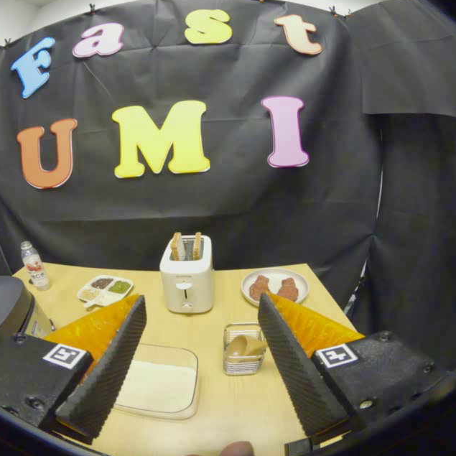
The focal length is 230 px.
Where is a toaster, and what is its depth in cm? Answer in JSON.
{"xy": [184, 273], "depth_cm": 51.0}
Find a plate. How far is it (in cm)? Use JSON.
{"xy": [276, 274], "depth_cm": 67.4}
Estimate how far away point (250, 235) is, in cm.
87.9
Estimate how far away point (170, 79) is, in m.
0.77
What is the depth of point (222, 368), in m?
0.35
